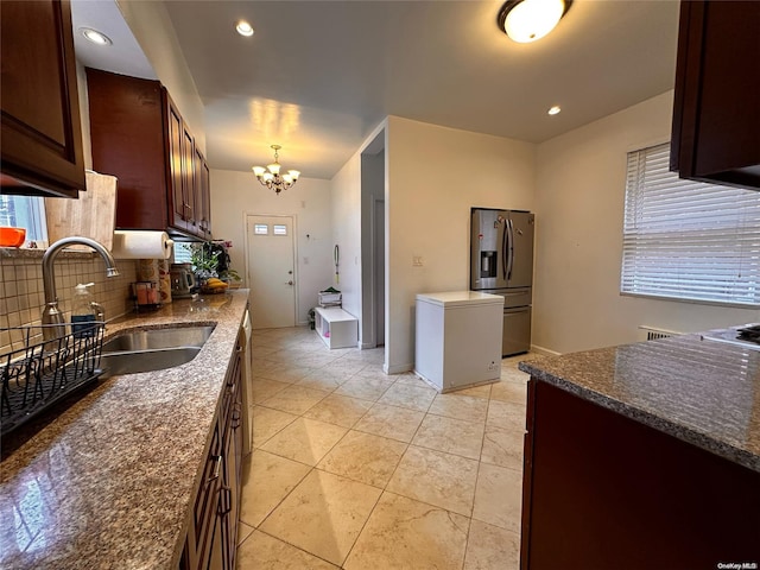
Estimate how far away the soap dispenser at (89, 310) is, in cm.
130.1
